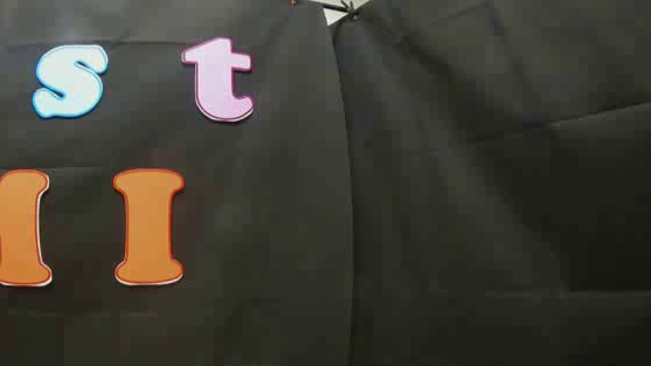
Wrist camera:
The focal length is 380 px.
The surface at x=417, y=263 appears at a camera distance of 88.1 cm.
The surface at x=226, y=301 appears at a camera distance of 88.1 cm.
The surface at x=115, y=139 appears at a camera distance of 80.1 cm.
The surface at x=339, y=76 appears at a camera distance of 119.6 cm.
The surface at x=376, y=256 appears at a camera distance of 98.6 cm.
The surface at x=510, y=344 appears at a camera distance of 64.3 cm.
